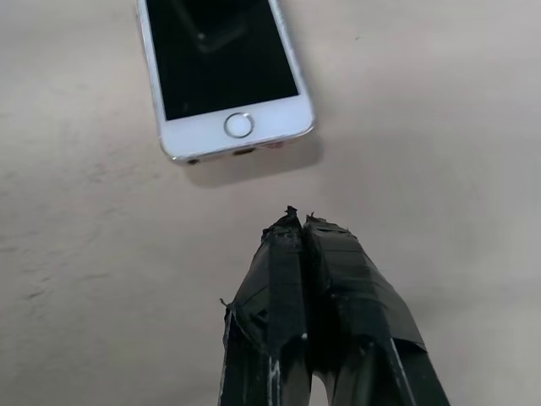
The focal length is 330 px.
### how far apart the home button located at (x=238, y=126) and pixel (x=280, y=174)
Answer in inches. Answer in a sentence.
I get 0.9 inches.

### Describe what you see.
A white smartphone with its screen off lies on a pale, slightly marked surface, with my black, tape-wrapped gripper fingers pointing towards it from below.

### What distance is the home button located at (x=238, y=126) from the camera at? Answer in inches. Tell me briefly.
Estimated at 4.8 inches.

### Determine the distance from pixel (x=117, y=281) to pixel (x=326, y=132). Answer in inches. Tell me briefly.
Close to 3.7 inches.

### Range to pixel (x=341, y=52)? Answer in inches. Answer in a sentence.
I'd say 5.4 inches.

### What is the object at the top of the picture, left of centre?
It is a white smartphone with a dark screen.

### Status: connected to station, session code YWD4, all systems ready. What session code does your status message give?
The session code is YWD4.

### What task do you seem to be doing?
Probably reaching for a phone.

